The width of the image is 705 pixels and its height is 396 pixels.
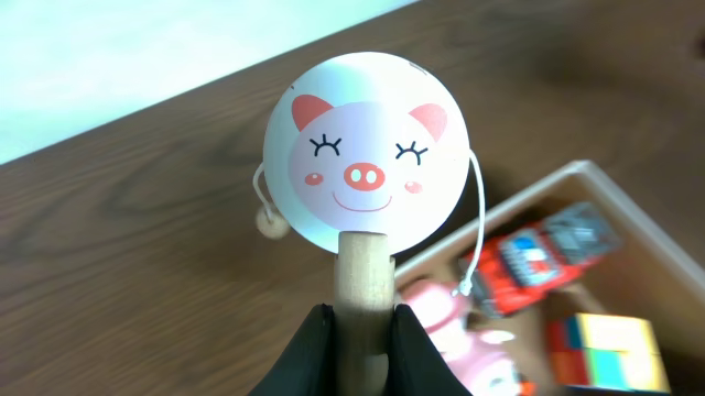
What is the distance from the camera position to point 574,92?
45.3 centimetres

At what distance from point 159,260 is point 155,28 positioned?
8.60 inches

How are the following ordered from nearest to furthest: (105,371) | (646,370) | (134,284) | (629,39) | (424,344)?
1. (424,344)
2. (646,370)
3. (105,371)
4. (134,284)
5. (629,39)

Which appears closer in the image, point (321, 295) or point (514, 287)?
point (514, 287)

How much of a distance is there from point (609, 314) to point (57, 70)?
536 mm

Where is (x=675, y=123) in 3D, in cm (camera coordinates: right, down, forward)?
(39.6, -9.3, 43.9)

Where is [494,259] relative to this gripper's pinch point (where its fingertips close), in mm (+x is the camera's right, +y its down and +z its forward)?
(110, 14, 186)

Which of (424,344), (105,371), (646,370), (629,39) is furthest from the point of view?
(629,39)

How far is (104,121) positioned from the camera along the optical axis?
38.0 centimetres

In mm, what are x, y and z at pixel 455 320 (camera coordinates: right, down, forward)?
(70, 86, 251)

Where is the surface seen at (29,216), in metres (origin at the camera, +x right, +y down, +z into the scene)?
(-0.307, 0.016, 0.332)

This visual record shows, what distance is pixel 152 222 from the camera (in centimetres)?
33.7

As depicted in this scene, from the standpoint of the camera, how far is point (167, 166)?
0.366 m

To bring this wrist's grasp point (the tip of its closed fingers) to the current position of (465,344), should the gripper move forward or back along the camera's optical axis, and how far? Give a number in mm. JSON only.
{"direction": "forward", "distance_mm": 162}

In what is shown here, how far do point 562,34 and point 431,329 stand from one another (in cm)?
47.9

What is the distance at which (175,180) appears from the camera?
35.9cm

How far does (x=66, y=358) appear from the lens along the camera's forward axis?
0.280 m

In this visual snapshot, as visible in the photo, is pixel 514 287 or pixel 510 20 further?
pixel 510 20

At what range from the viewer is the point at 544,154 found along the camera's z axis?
1.324ft

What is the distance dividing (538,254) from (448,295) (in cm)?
7.3

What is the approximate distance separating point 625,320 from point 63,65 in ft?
1.684

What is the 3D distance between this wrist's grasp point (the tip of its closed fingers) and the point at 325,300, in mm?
226

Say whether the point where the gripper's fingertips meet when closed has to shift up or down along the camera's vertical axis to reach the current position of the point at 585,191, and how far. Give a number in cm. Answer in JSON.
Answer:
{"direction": "up", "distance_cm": 3.9}

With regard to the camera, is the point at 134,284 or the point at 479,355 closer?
the point at 479,355

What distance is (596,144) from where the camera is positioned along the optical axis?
415mm

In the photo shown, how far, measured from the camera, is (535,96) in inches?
17.53

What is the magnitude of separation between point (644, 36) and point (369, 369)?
664 mm
